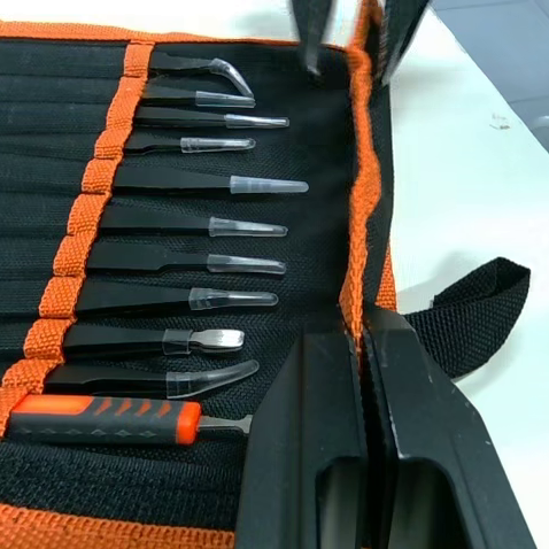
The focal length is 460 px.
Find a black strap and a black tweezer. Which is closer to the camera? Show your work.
Black strap: pixel (470, 319), depth ≈ 10.7 cm
Black tweezer: pixel (159, 117), depth ≈ 16.5 cm
Comparison: 10.7 < 16.5
Answer: black strap
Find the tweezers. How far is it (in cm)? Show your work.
Pixel: (120, 218)
Endpoints: (101, 219), (279, 225)
Size in pixels = √((279 - 101)² + (225 - 219)²) = 178 px
Real size ≈ 5.3 cm
Depth = focal length · real size / size in pixels = 460 · 5.3 / 178 = 13.7 cm
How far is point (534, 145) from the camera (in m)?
0.177
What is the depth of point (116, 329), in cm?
11.5
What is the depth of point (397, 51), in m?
0.164
